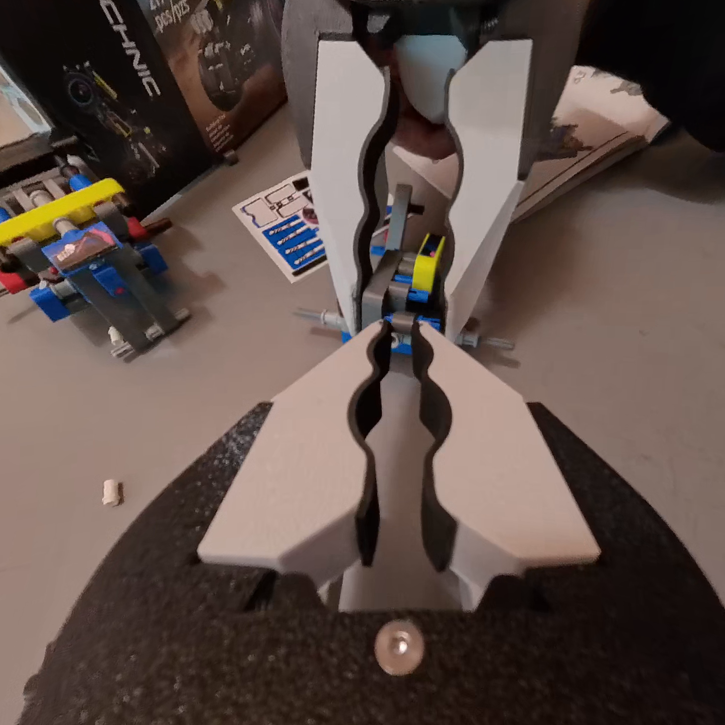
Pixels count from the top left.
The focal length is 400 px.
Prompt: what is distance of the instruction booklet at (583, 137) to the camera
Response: 242 millimeters.

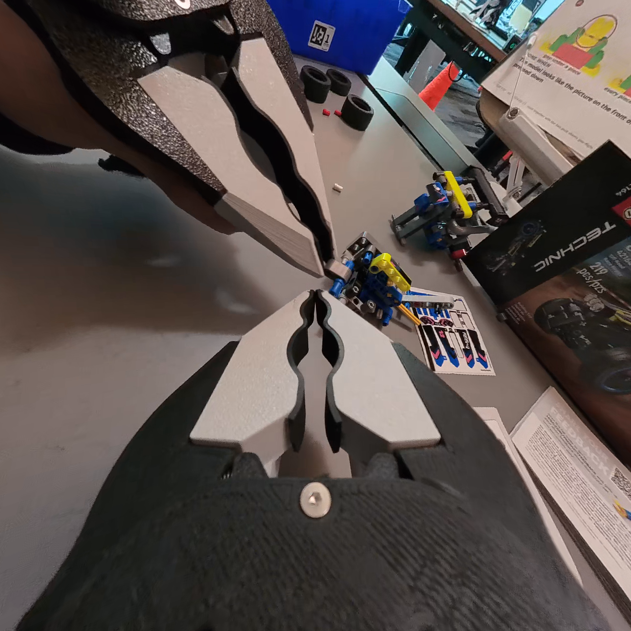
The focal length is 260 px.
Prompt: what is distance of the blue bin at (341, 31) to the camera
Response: 415 millimeters.

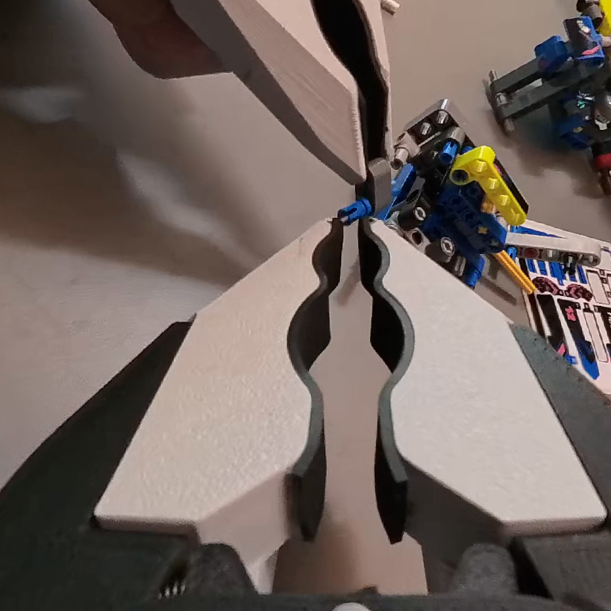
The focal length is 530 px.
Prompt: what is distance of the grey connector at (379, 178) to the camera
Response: 143 millimeters.

